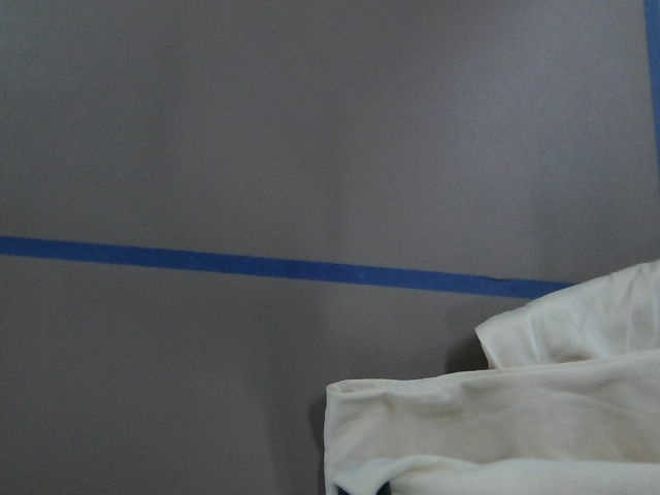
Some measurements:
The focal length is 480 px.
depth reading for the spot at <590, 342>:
9 inches
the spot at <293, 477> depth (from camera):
9 inches
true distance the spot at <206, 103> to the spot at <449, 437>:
9 inches
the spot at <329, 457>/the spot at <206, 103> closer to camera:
The spot at <329, 457>
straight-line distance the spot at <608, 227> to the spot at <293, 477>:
8 inches
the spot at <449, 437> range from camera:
9 inches
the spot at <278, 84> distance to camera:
11 inches
